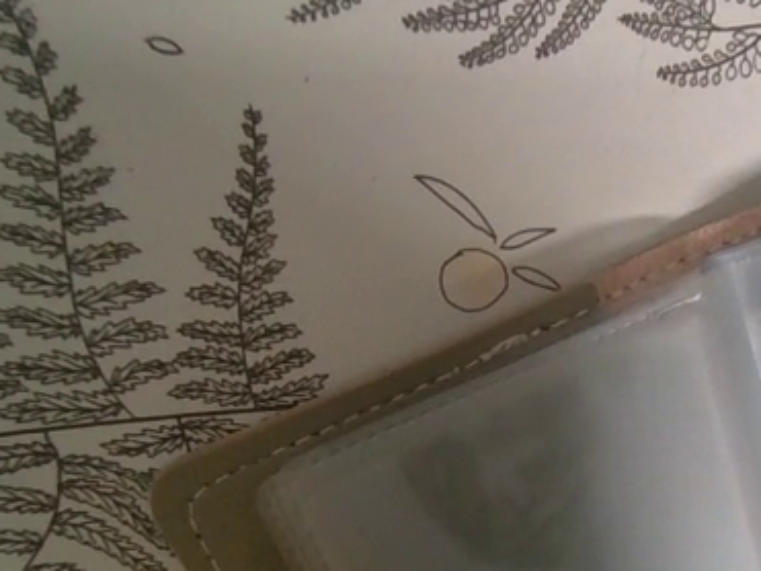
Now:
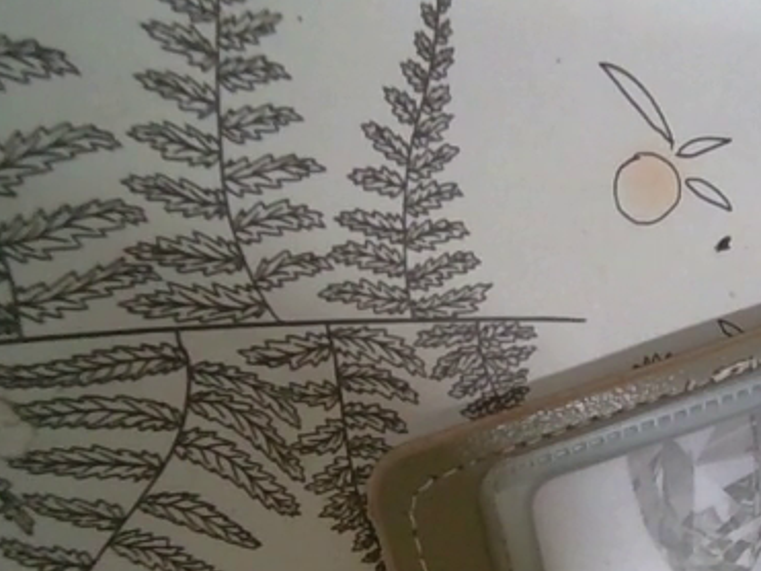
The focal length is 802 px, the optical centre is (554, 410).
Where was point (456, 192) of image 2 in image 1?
[286, 299]
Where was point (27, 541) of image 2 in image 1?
out of view
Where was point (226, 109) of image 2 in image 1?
[73, 249]
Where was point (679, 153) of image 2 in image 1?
[503, 245]
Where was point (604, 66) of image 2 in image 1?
[419, 178]
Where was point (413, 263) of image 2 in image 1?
[252, 362]
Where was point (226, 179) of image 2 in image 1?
[78, 305]
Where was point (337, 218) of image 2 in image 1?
[179, 329]
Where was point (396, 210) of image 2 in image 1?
[233, 318]
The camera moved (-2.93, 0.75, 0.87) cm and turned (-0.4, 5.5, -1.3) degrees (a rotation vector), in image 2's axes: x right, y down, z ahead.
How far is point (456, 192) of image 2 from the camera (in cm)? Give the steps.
Same point in image 1: (286, 299)
Lens distortion: small
Without the rotation = (286, 299) rotated by (0.4, -5.5, 1.3) degrees = (200, 282)
Disparity in x = 200 − 456 = -256 px
Pixels from centre = 200 − 554 = -354 px
Depth = (focal length × move right − pixels from centre × move ahead) / disparity = (802 × (-2.93) − (-354) × 0.87) / (-256) = (-2349.86 − (-307.98)) / (-256) = -2041.88 / (-256) = 8.0 cm
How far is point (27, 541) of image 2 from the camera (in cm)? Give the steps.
Same point in image 1: out of view, so can't triangulate
Depth by eye ≈ 7.0 cm
